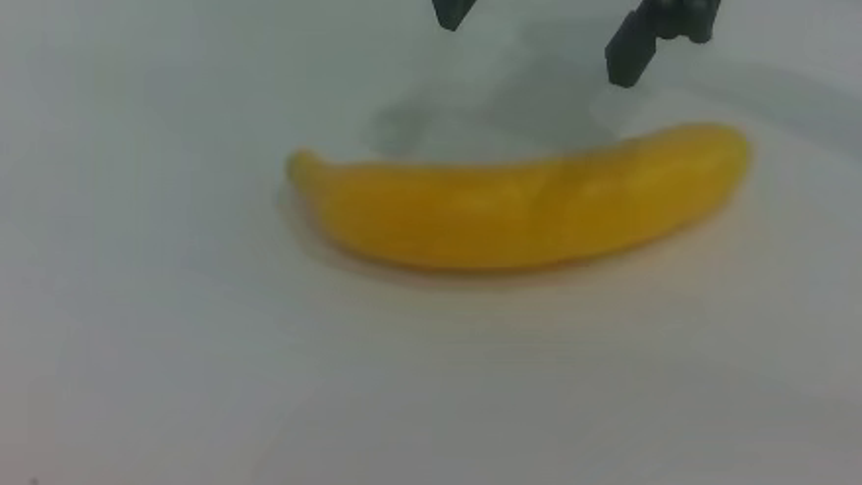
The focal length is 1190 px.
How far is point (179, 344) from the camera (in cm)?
37.9
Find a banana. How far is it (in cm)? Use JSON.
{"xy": [525, 203], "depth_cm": 40.7}
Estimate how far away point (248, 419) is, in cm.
34.9
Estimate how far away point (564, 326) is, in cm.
39.2
